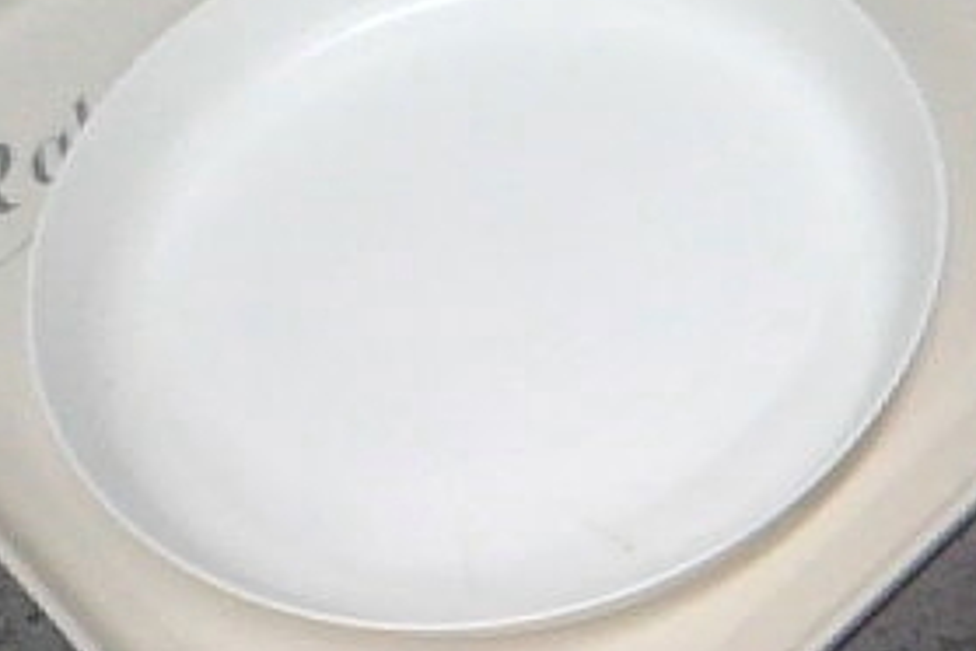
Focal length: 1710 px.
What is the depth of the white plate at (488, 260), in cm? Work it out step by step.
Actual size ≈ 18.7 cm
Opposite edges: (33, 262), (939, 262)
Size in the image = 939 - 33 = 906 px
Depth = focal length * actual size / size in the image = 1710 * 18.7 / 906 = 35.3 cm
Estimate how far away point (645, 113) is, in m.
0.38
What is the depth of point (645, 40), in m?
0.39
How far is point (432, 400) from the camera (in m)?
0.35
